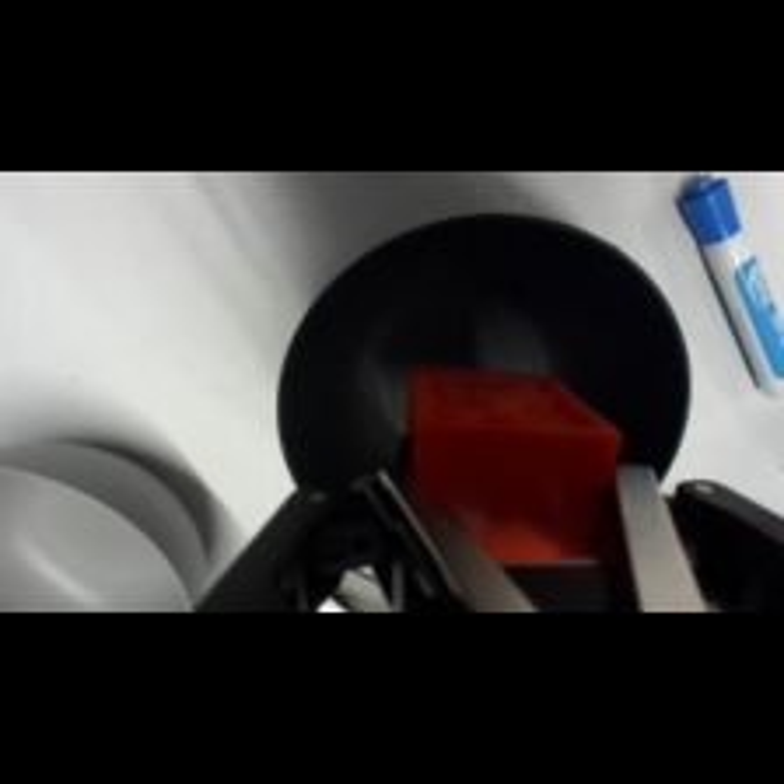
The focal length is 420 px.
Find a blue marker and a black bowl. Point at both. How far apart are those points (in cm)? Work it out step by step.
Blue marker: pixel (708, 208), depth ≈ 19.0 cm
Black bowl: pixel (495, 292), depth ≈ 21.5 cm
Offset in the image plane ≈ 9.6 cm
Depth offset = 21.5 - 19.0 = 2.5 cm
Distance = √(offset in the image plane² + depth offset²) = √(9.6² + 2.5²) = 9.9 cm
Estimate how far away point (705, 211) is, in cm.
19.2
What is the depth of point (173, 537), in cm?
22.7
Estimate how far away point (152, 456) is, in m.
0.263
